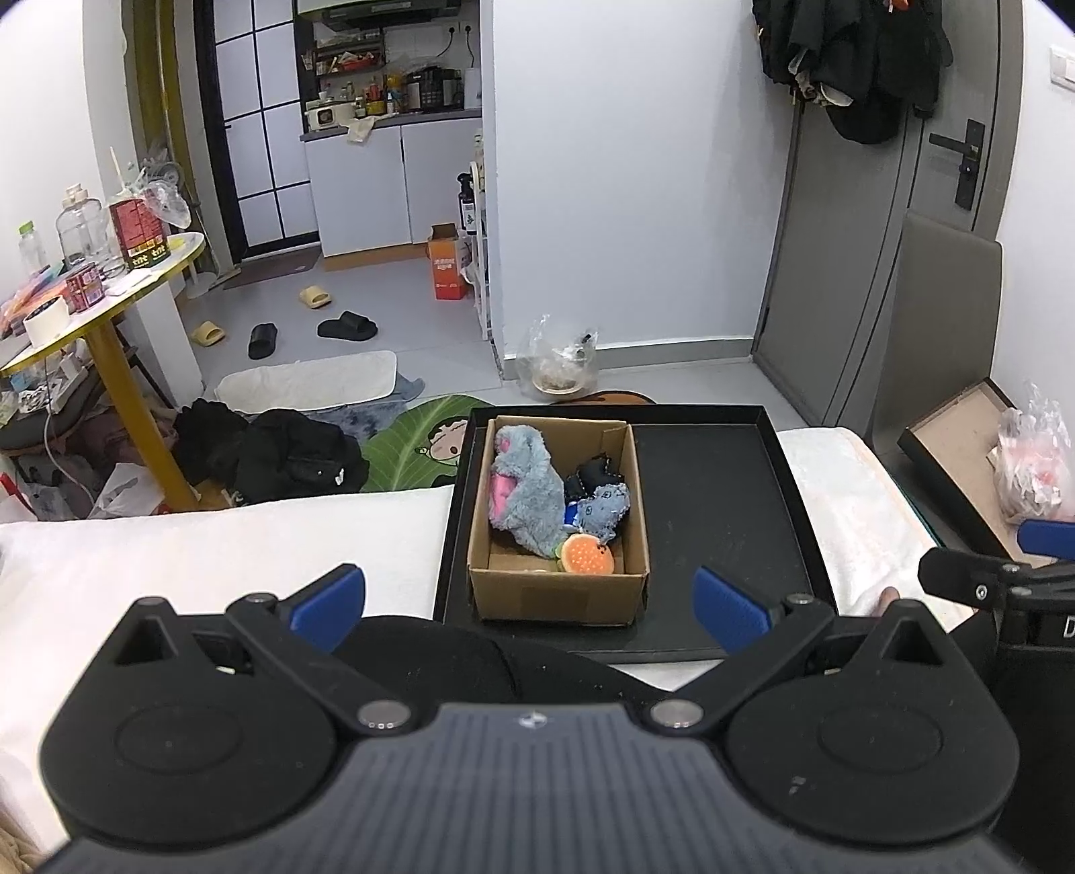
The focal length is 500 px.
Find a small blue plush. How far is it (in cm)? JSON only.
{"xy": [605, 508], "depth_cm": 49.5}
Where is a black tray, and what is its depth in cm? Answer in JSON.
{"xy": [719, 511], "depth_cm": 56.8}
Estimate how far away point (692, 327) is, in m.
1.602
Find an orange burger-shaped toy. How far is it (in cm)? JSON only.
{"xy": [588, 555], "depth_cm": 47.8}
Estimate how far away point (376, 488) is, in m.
1.222
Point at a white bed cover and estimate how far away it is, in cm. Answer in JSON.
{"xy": [236, 545], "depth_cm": 53.4}
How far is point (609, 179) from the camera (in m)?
1.227
